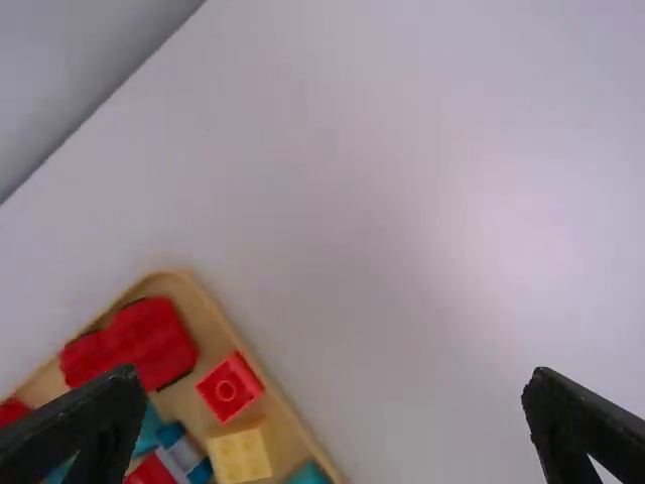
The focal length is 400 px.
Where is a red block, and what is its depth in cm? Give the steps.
Position in the image: (229, 388)
Endpoints: (208, 403), (252, 370)
Apparent span = √((252 − 208)² + (403 − 370)²) = 55 px
Actual span ≈ 3.6 cm
Distance = focal length × actual span / apparent span = 400 × 3.6 / 55 = 26.2 cm
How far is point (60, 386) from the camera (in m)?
0.301
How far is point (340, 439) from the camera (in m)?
0.263
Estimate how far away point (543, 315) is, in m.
0.239
